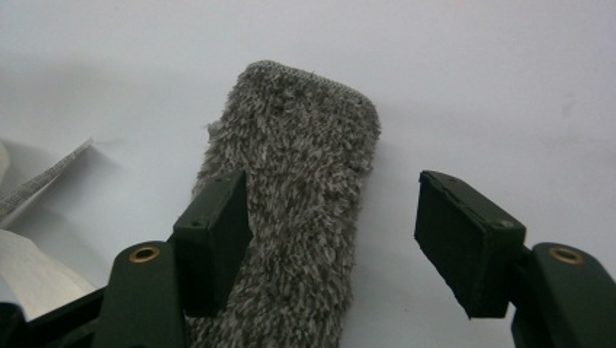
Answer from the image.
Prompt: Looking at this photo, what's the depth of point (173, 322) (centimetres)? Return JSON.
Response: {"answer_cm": 4.9}

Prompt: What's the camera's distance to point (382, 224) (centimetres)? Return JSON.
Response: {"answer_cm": 15.3}

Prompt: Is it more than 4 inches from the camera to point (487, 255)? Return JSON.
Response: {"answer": false}

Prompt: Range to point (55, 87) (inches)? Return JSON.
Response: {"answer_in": 8.9}

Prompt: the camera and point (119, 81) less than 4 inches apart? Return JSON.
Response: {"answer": false}

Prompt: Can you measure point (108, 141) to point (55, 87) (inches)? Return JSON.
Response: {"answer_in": 3.0}

